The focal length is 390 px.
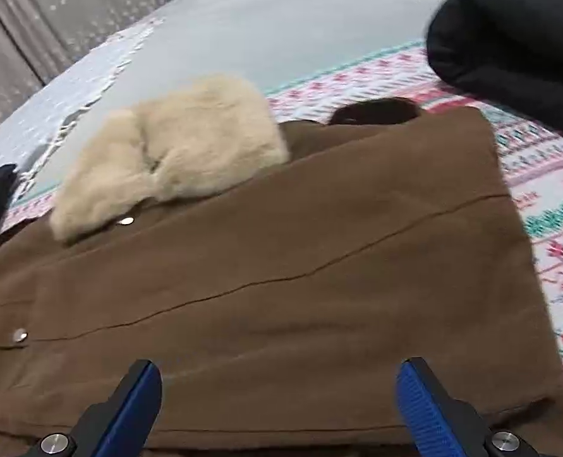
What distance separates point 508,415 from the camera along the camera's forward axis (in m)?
0.141

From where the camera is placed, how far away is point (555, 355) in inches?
5.92

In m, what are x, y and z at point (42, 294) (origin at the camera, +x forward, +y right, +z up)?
(0.310, -0.220, -0.056)

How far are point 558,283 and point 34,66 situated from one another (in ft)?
8.625

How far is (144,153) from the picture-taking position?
0.395m

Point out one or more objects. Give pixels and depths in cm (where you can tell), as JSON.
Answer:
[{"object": "bed", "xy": [329, 8]}, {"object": "metal snap", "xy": [19, 335], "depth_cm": 28.8}, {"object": "cream fur collar", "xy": [173, 151], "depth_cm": 35.6}]

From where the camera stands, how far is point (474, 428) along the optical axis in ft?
0.239

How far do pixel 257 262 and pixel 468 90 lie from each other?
0.938 ft

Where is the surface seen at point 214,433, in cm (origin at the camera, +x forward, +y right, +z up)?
(17.9, -3.5, -10.5)

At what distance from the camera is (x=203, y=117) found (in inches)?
14.66

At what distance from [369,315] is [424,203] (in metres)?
0.076

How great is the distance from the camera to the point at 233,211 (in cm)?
28.3

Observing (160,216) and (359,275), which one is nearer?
(359,275)

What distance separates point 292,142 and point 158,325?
0.187 meters

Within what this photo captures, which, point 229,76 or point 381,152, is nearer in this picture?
point 381,152

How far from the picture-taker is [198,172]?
12.85 inches

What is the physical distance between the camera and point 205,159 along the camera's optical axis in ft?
1.089

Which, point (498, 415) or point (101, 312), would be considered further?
point (101, 312)
